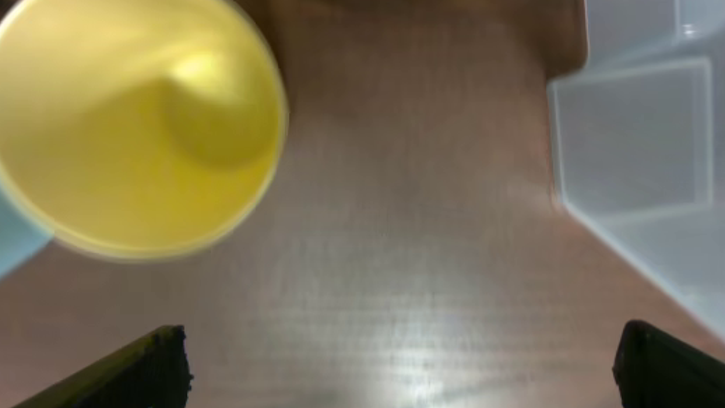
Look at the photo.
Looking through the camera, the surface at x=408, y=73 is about 19.9 cm away.
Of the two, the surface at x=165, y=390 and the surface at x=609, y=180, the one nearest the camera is the surface at x=165, y=390.
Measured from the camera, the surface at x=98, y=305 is 21.9 cm away.
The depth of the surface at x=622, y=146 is 20.7 cm.
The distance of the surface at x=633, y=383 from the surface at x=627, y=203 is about 15.2 cm.
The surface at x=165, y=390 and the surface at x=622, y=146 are 21.0 cm apart.
